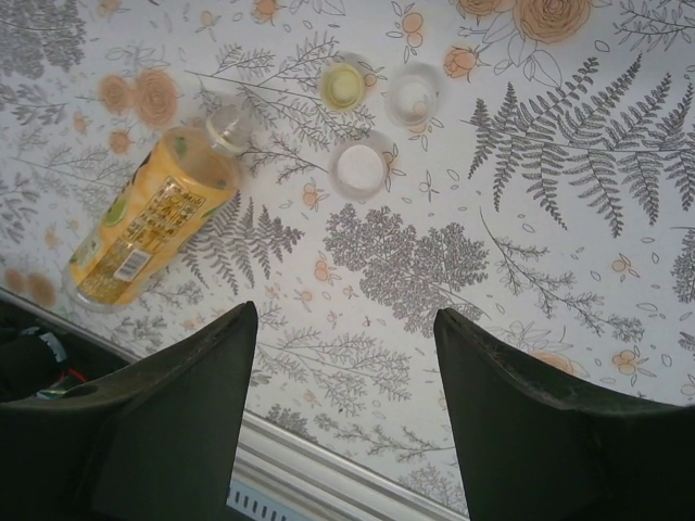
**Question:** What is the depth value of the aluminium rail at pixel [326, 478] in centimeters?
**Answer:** About 39.9 cm.

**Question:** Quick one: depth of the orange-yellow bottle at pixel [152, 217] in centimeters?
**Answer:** About 30.2 cm.

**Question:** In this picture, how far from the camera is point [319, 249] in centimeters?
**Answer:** About 33.2 cm.

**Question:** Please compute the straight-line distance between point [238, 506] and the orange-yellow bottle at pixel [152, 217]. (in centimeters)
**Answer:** About 33.1 cm.

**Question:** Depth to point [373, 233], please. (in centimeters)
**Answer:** About 31.4 cm.

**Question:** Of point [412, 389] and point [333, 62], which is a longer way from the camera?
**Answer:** Point [412, 389].

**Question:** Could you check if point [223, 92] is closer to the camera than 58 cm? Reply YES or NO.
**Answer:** YES.

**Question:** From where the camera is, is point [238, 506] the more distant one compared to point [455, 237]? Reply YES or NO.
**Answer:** YES.

